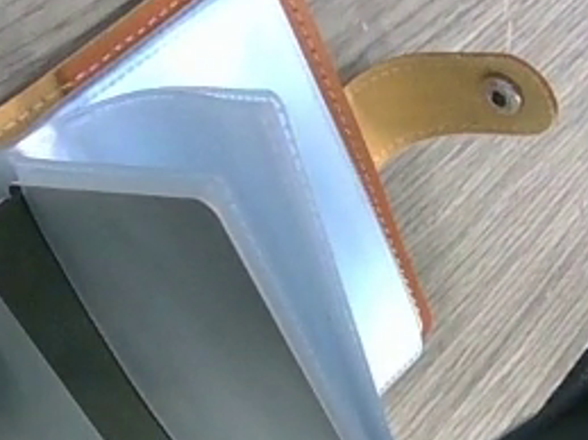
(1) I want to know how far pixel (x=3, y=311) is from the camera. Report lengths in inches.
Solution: Depth: 6 inches.
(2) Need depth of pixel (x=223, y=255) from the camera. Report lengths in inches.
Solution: Around 5 inches.
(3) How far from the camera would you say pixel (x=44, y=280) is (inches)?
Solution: The depth is 6 inches.
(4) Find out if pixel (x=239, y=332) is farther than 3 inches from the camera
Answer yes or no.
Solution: yes
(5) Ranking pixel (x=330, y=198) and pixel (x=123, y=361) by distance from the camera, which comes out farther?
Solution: Pixel (x=330, y=198), by depth.
